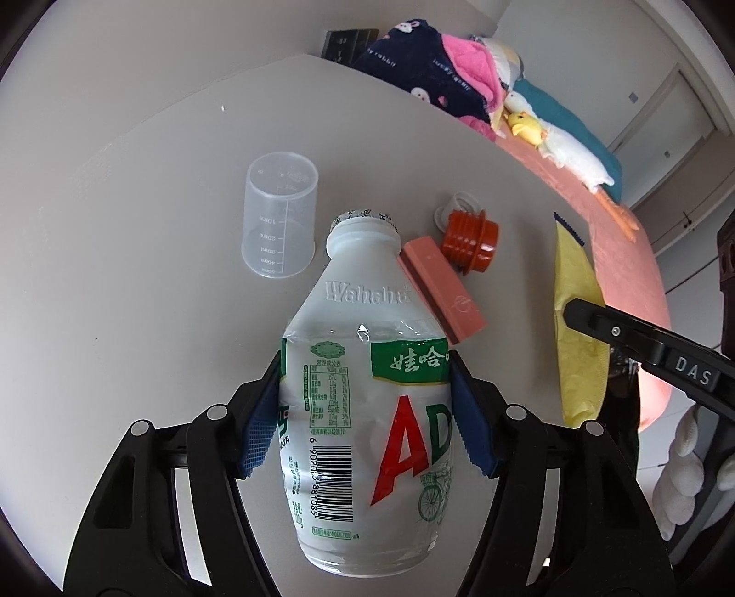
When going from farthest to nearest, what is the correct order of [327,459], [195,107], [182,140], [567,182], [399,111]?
[567,182] → [399,111] → [195,107] → [182,140] → [327,459]

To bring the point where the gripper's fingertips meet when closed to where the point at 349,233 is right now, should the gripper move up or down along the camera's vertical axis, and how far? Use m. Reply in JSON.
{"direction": "up", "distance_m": 0.058}

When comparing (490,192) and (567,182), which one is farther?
(567,182)

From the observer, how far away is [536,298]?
0.667 feet

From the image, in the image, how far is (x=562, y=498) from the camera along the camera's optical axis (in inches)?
2.03

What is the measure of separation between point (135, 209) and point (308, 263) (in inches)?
5.23

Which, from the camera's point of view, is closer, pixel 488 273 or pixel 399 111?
pixel 488 273

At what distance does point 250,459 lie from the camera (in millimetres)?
67

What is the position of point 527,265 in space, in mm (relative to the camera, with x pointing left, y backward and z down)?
(-138, -217, -24)

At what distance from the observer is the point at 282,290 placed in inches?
5.78

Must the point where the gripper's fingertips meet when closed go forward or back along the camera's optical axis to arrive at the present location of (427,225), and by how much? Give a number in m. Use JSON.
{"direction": "forward", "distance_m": 0.069}

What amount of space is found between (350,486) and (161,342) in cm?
11.3

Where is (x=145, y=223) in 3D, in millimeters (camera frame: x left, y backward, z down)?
(143, -136, -44)

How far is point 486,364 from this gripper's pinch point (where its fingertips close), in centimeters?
8.2

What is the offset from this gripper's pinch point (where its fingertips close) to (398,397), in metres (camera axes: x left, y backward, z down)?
(-0.010, 0.039, 0.001)

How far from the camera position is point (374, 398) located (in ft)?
0.29

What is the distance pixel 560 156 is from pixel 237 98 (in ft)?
4.97

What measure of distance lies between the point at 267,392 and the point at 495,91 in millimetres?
579

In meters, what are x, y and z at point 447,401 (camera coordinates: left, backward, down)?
(-0.029, -0.096, 0.040)

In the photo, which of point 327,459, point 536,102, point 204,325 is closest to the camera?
point 327,459

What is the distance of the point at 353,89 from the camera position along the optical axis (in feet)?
0.90

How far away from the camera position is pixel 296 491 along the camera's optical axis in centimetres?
7.5

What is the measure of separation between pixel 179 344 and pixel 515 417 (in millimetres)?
147

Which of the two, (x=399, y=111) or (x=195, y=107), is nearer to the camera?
(x=195, y=107)

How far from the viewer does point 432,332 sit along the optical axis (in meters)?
0.10

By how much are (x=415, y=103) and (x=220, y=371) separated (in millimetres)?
357

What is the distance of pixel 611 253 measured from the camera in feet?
3.02
